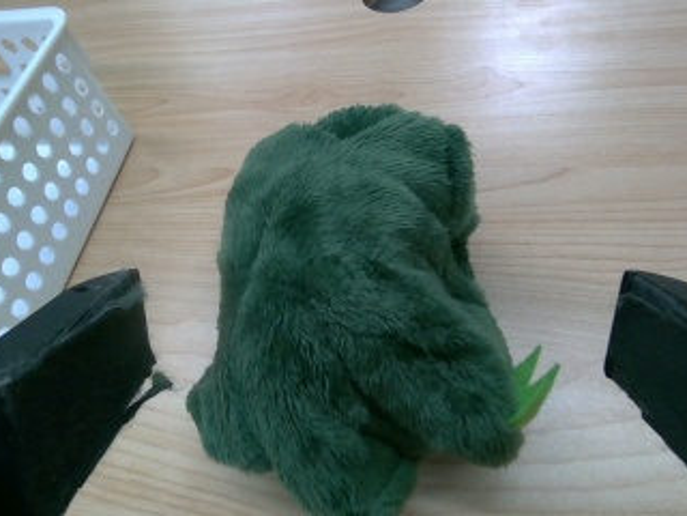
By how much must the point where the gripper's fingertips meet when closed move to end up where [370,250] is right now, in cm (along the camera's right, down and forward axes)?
(0.0, -1.1, 2.0)

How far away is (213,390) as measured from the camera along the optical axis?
147mm

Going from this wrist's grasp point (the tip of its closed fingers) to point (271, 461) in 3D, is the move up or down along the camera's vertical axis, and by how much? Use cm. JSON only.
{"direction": "down", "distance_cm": 4.9}

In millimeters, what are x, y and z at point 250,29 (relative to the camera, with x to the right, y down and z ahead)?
(-69, -169, 342)

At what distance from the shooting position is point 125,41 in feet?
1.205

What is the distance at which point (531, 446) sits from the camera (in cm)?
17.6

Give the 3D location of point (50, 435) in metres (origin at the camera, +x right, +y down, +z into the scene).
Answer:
(-0.039, 0.024, 0.061)

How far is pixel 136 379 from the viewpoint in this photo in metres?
0.080

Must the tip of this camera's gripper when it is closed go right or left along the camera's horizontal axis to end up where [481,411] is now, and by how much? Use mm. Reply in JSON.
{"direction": "right", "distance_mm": 32}

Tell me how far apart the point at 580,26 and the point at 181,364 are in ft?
0.964

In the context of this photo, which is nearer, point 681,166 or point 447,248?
point 447,248

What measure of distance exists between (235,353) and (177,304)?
0.114 metres

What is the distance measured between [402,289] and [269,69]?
0.238 m

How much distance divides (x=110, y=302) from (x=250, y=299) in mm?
60

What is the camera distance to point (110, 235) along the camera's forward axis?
10.63 inches

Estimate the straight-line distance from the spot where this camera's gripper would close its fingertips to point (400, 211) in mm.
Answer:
36

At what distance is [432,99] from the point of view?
272 millimetres

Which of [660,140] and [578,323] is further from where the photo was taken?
[660,140]

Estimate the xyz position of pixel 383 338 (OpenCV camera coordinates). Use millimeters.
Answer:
(11, 22, 126)

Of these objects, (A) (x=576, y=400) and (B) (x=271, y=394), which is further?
(A) (x=576, y=400)

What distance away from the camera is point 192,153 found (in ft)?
0.950

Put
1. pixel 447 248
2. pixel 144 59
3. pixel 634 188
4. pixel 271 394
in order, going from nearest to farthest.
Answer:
pixel 271 394
pixel 447 248
pixel 634 188
pixel 144 59

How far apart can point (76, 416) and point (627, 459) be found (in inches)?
7.15

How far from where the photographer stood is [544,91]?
10.16 inches

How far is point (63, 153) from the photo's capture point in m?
0.245

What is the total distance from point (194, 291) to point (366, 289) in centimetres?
13.9

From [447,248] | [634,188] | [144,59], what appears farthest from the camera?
[144,59]
